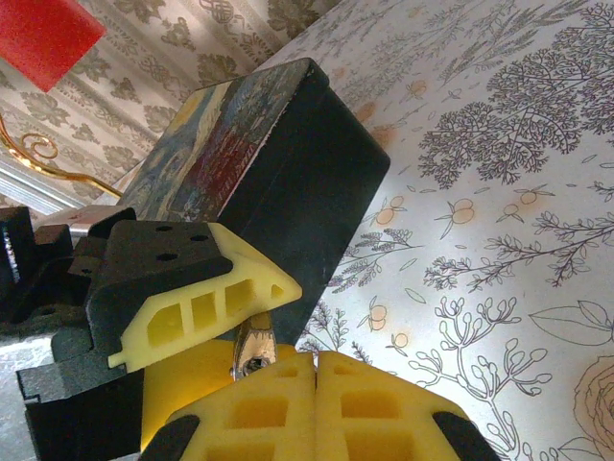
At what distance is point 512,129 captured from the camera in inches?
7.74

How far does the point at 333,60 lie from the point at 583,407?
34.5 centimetres

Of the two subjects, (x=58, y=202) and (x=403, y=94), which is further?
(x=58, y=202)

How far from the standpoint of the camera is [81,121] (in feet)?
2.071

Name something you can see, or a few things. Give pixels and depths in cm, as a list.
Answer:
- padlock (254,344): 11.7 cm

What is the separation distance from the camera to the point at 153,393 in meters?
0.123

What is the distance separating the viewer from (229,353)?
141 mm

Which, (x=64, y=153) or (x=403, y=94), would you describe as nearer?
(x=403, y=94)

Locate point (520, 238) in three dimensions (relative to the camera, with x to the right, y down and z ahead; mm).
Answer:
(94, 4, 166)

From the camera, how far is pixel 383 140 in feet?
0.858

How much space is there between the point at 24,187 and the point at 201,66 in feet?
1.612

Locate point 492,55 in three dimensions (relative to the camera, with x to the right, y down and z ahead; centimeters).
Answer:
(11.5, -11.0, 23.2)

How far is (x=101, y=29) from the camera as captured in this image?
1.076 ft

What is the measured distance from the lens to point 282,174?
0.190 meters

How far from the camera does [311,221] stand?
0.688 feet

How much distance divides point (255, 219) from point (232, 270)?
7.5 centimetres

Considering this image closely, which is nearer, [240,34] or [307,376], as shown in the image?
[307,376]

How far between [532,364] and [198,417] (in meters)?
0.130
